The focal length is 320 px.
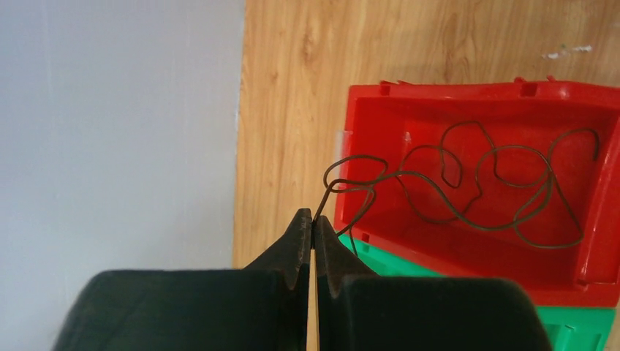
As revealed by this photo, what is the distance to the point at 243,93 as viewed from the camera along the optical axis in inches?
19.29

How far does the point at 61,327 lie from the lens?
404 mm

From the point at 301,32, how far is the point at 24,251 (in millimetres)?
416

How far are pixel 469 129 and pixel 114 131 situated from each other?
40.3 centimetres

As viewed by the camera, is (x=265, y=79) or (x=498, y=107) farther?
(x=265, y=79)

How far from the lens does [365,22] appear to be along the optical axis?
0.322m

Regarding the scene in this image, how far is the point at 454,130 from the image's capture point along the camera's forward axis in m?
0.266

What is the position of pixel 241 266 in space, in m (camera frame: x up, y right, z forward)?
(-0.151, -0.127, 0.542)

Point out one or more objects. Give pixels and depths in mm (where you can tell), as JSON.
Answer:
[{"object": "thin dark brown cable", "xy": [482, 190]}, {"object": "red bin", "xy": [585, 248], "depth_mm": 178}]

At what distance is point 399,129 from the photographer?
0.289 meters

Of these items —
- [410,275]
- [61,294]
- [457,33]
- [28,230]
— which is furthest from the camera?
[61,294]

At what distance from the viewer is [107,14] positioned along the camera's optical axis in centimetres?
36.1

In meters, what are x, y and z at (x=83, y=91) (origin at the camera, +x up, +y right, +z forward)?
(0.102, -0.269, 0.362)

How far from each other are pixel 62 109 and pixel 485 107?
42.6cm

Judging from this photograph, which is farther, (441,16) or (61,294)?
(61,294)

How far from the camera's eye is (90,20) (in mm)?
351

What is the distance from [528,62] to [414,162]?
11.5 cm

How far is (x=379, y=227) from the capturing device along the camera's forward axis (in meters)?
0.257
